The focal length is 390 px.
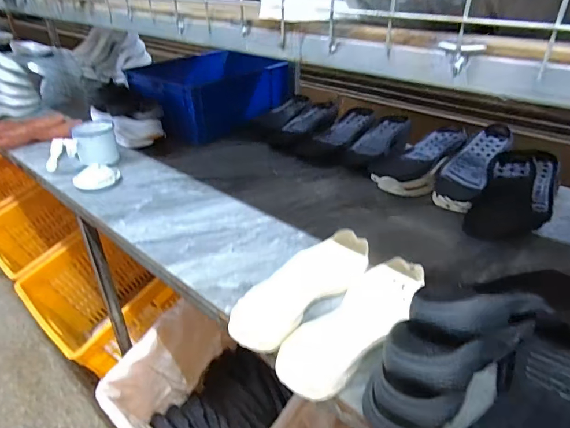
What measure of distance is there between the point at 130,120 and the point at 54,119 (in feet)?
1.406

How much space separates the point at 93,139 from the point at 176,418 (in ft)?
2.831

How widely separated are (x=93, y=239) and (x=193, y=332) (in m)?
0.422

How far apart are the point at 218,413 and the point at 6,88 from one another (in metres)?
1.271

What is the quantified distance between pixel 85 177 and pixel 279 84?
0.675 metres

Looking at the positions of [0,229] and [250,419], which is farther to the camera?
[0,229]

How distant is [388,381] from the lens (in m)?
0.408

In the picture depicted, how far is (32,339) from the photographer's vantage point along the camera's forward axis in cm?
169.4

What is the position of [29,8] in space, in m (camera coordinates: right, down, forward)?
(-0.594, -0.478, 0.905)

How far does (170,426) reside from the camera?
117.3 cm

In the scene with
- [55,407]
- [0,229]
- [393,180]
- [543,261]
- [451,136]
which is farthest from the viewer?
[0,229]

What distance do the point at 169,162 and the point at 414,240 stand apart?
656mm

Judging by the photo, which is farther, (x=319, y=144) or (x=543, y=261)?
(x=319, y=144)

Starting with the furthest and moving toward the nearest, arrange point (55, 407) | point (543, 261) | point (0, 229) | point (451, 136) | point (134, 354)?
point (0, 229)
point (55, 407)
point (134, 354)
point (451, 136)
point (543, 261)

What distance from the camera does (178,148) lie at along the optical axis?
1149 mm

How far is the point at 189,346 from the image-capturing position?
1178mm

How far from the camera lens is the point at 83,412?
1462 millimetres

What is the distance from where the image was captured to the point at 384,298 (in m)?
0.610

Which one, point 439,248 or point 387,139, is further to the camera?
point 387,139

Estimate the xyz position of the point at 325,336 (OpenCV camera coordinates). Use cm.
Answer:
(5.6, 17.1, 54.3)

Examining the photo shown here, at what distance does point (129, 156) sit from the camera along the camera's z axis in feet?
3.621

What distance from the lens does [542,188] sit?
820 millimetres

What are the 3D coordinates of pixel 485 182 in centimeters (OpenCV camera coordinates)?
(44.1, -6.9, 85.7)
